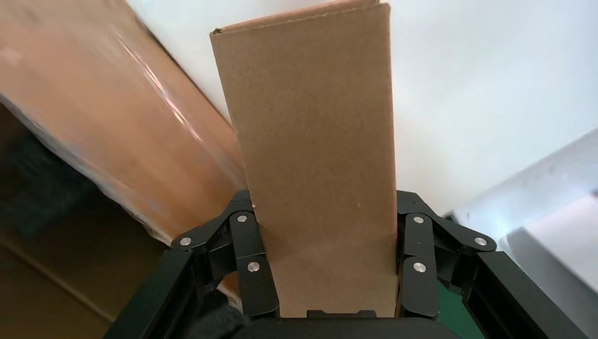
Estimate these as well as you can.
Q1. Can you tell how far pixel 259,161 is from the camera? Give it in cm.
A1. 11.2 centimeters.

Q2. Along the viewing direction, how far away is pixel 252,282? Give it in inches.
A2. 3.7 inches.

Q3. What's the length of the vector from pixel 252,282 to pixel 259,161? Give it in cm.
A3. 4.2 centimeters.

